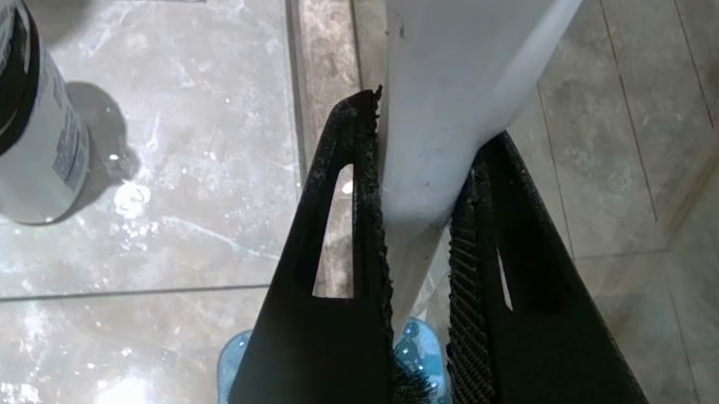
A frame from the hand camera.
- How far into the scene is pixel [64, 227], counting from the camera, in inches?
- ~17.1 inches
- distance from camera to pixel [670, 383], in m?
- ~0.481 metres
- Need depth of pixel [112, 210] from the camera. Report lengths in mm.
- ~445 millimetres
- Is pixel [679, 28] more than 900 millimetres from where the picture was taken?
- no
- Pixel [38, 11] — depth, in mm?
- ~471 millimetres
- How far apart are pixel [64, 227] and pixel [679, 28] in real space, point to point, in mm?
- ~568 millimetres
